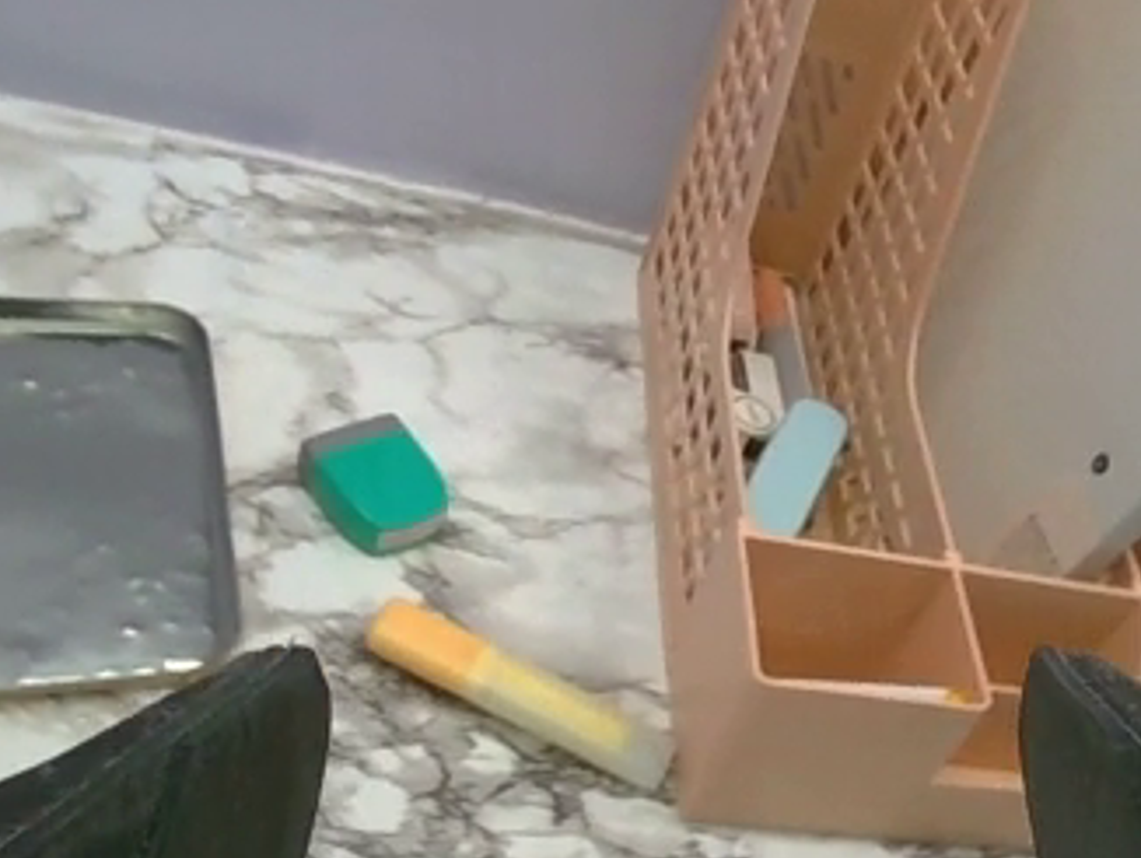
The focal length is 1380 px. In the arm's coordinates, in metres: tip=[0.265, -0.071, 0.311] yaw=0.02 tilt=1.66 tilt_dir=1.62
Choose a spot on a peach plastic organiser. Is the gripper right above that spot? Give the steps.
Peach plastic organiser: at (827, 695)
Spot straight below the gripper: below the image
Error right in the image ≈ 0.108 m
Error up in the image ≈ 0.181 m
Image right, in the arm's axes = (cos(yaw), sin(yaw)) = (cos(0.02), sin(0.02)) = (1.000, 0.020)
Image up, in the arm's axes = (-sin(yaw), cos(yaw)) = (-0.020, 1.000)
Move = error right * image right + error up * image up = 0.108 * (1.000, 0.020) + 0.181 * (-0.020, 1.000) = (0.104, 0.183) m
New position = tip + move = (0.265, -0.071) + (0.104, 0.183) = (0.369, 0.112) m
Distance to move = sqrt(0.104^2 + 0.183^2) = 0.210 m
Lined up (within 0.02 m)? 0.210 >= 0.02, so no
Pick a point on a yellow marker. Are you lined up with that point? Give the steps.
Yellow marker: at (414, 635)
Spot straight below the gripper: below the image
Error right in the image ≈ -0.022 m
Error up in the image ≈ 0.225 m
Image right, in the arm's axes = (cos(yaw), sin(yaw)) = (cos(0.02), sin(0.02)) = (1.000, 0.020)
Image up, in the arm's axes = (-sin(yaw), cos(yaw)) = (-0.020, 1.000)
Move = error right * image right + error up * image up = -0.022 * (1.000, 0.020) + 0.225 * (-0.020, 1.000) = (-0.026, 0.225) m
New position = tip + move = (0.265, -0.071) + (-0.026, 0.225) = (0.239, 0.154) m
Distance to move = sqrt((-0.026)^2 + 0.225^2) = 0.226 m
Lined up (within 0.02 m)? 0.226 >= 0.02, so no
